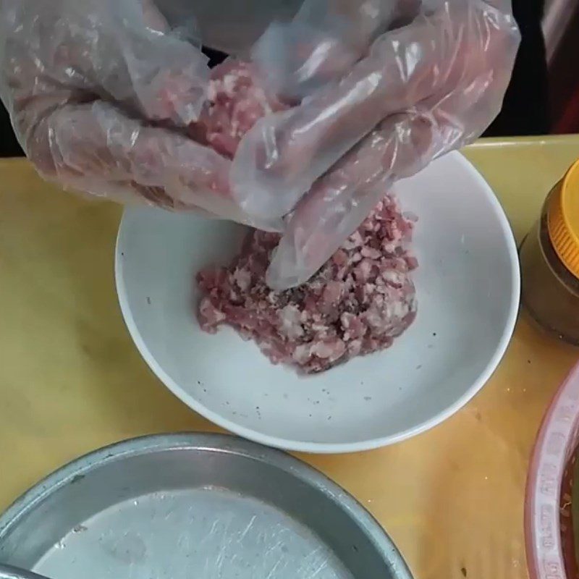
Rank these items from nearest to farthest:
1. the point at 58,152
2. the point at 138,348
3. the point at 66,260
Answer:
the point at 58,152 < the point at 138,348 < the point at 66,260

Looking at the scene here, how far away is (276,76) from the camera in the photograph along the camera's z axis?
44 centimetres

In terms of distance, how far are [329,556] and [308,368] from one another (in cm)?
12

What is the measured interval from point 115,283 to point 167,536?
0.18 meters

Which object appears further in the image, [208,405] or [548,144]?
[548,144]

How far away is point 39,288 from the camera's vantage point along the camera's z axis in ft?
2.03

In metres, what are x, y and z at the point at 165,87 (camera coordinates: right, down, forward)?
(-0.06, -0.10, 0.43)

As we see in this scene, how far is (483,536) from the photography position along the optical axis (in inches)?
21.8

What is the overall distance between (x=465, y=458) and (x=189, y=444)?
0.18 m

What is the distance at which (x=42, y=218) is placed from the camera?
2.10 feet

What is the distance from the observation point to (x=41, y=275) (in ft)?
2.04

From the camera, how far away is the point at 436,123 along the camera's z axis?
0.46 metres

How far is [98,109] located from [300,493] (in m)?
0.27

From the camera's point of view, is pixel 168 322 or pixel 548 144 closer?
pixel 168 322

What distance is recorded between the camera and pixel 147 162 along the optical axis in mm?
421

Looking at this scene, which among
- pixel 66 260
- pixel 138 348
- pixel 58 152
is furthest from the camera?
pixel 66 260

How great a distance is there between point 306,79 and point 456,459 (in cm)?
28

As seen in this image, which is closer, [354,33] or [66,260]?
[354,33]

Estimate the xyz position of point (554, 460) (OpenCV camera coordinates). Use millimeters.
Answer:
(160, 103, 519)

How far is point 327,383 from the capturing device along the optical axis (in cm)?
57

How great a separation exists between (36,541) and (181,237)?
220 mm

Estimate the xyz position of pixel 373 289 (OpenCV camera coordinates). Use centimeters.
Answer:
(6, 0, 57)

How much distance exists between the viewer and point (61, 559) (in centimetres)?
55
